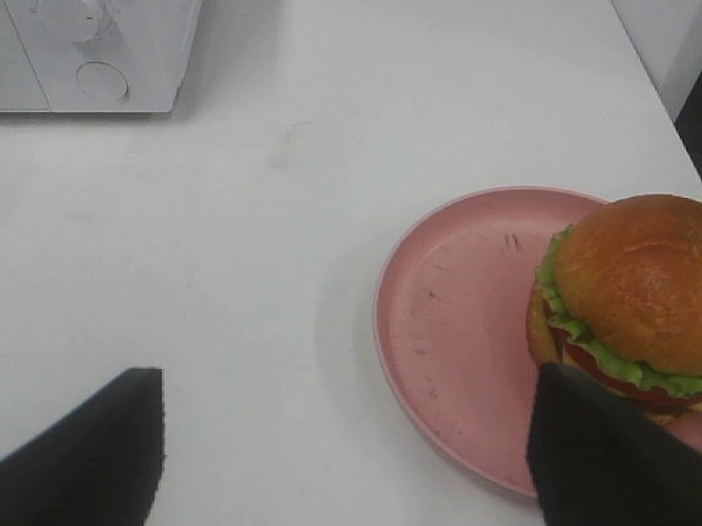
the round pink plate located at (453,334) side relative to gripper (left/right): right
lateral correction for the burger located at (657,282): right
